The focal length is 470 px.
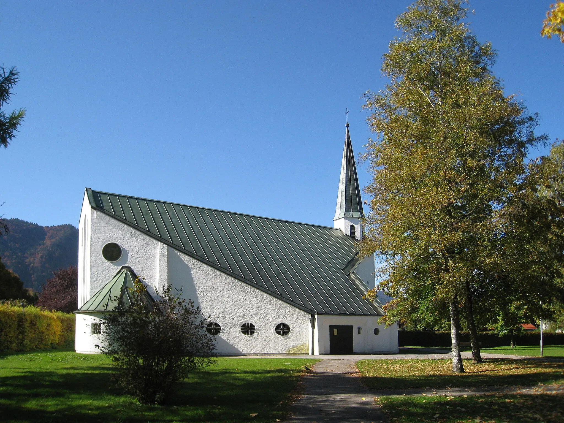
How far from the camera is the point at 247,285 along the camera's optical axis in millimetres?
27078

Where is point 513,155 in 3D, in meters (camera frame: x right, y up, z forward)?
(8.71, 2.10, 17.83)

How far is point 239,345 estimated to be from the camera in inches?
1040

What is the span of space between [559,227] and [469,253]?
3264 mm

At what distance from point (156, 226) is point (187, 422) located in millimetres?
21114

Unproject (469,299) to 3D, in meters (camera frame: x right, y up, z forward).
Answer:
(7.86, -3.68, 19.84)

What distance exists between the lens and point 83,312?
23625mm

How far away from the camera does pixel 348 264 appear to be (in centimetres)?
3384

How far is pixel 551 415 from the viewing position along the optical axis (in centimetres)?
846

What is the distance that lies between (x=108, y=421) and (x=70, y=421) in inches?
25.6

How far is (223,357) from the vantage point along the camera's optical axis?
78.3 ft

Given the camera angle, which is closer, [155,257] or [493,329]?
[155,257]

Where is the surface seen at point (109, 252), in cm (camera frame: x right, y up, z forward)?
(-970, -230, 2658)

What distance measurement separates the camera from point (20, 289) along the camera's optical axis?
47625 mm

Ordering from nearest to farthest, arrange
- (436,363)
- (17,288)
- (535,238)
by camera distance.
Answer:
(535,238) < (436,363) < (17,288)

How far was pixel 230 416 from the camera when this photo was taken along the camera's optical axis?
9.27m

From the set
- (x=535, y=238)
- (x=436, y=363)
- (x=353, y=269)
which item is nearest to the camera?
(x=535, y=238)

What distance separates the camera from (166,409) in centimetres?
965

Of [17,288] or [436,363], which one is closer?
[436,363]

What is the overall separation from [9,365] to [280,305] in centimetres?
1521

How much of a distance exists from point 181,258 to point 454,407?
774 inches

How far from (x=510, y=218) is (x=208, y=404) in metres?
11.8

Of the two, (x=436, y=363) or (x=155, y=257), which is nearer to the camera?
(x=436, y=363)
